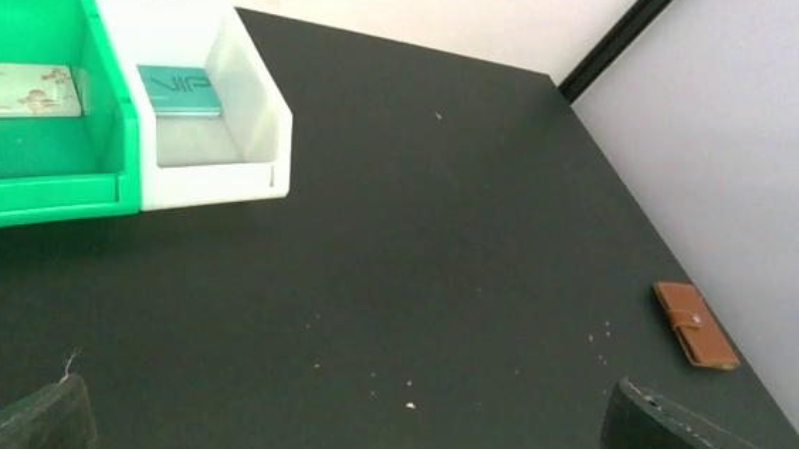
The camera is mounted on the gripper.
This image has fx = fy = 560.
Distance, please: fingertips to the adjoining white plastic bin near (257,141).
0.395m

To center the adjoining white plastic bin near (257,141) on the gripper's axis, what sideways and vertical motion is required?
0.081m left / 0.070m down

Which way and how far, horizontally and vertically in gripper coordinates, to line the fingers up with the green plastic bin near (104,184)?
0.166m left / 0.065m down

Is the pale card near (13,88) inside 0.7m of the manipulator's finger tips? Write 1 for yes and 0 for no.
1

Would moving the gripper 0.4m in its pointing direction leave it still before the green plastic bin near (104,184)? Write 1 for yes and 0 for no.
0

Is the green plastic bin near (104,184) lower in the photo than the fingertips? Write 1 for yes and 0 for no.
0

